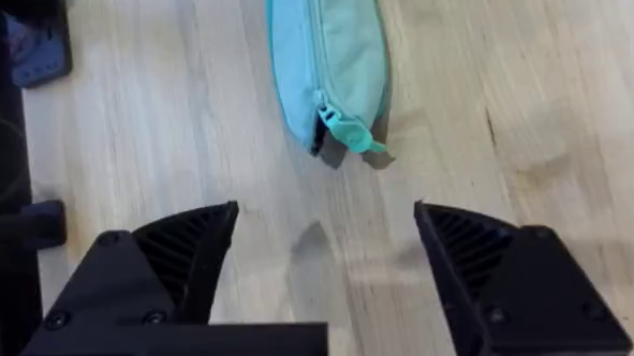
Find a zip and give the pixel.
(321, 54)
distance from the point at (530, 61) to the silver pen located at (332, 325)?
I don't see the silver pen anywhere in the frame.
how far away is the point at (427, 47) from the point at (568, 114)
roughly 114 mm
